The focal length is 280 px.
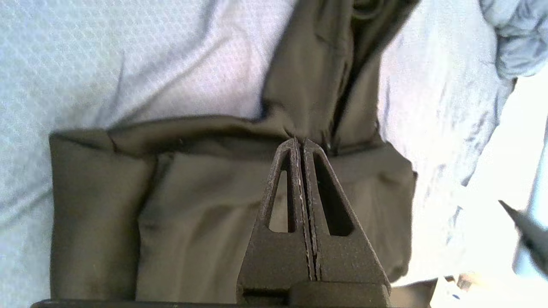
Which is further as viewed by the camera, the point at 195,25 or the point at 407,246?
the point at 407,246

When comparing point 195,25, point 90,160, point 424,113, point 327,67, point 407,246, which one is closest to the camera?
point 90,160

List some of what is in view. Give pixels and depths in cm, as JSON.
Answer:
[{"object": "hoodie", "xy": [193, 213], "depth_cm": 23.6}]

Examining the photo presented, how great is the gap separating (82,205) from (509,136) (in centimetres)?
128.7

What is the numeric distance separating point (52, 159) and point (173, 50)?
0.439ft

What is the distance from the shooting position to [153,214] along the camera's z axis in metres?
0.22

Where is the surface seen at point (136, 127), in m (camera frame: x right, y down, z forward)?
(-0.114, -0.025, 0.231)

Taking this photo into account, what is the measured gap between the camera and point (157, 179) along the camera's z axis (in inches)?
8.74

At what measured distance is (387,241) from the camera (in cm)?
46.6

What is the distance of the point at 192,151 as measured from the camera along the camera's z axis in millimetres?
273

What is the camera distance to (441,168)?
2.427 feet

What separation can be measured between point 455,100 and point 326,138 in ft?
1.81

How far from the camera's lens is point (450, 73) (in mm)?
691

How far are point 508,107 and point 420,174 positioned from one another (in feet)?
2.06

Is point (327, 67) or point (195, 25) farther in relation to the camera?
point (327, 67)

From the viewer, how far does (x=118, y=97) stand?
237mm

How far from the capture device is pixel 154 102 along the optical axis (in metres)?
0.26

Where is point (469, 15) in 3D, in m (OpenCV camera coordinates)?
(0.499, -0.363, 0.705)
